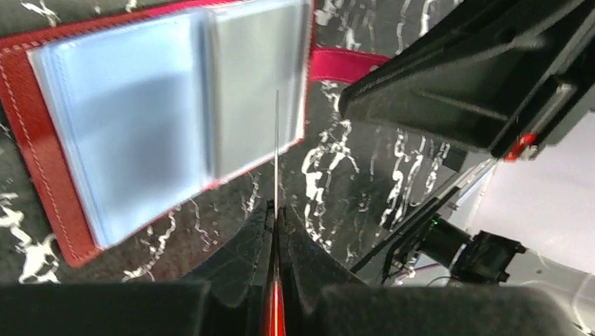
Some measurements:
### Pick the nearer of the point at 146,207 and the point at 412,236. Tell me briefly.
Looks like the point at 146,207.

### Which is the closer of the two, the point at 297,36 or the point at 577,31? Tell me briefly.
Should be the point at 577,31.

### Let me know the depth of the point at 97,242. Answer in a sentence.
That's 18.2 cm.

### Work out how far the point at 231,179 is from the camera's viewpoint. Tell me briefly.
Approximately 25.0 cm.

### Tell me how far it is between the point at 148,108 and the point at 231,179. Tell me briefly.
Estimated: 8.8 cm.

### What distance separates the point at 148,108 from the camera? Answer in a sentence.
I'd say 17.2 cm.

